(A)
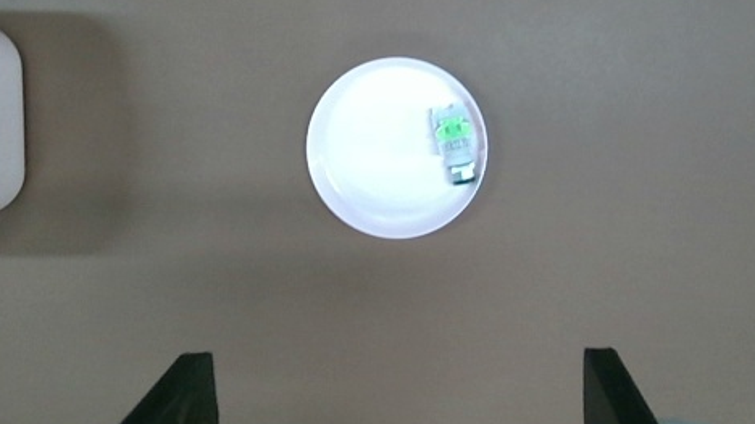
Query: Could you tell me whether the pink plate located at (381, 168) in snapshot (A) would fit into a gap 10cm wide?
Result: No.
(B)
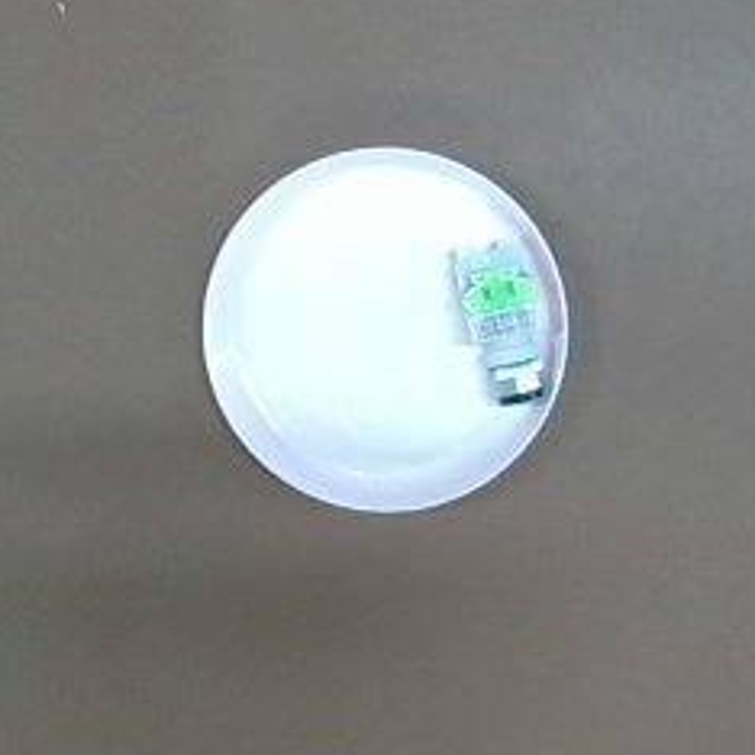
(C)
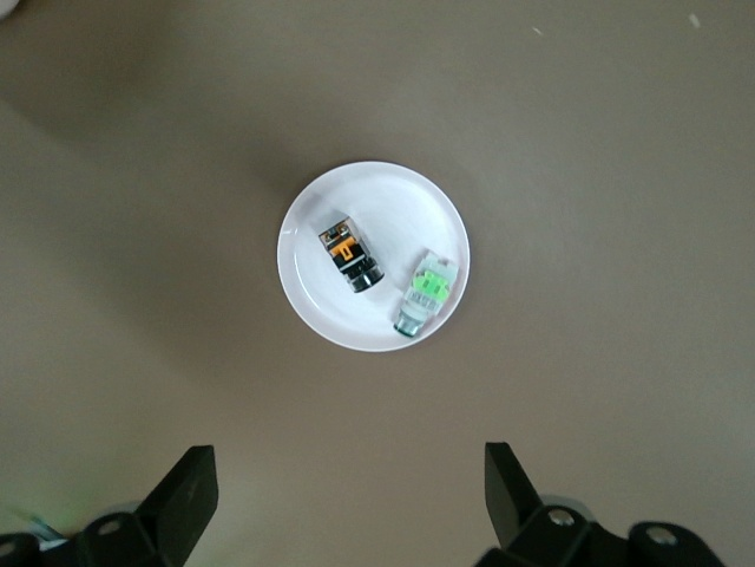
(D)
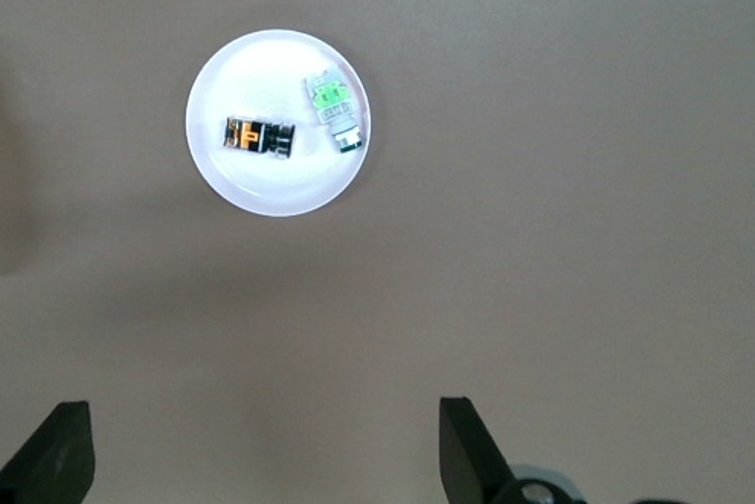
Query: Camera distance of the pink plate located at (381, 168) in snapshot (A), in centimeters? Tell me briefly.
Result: Roughly 64.9cm.
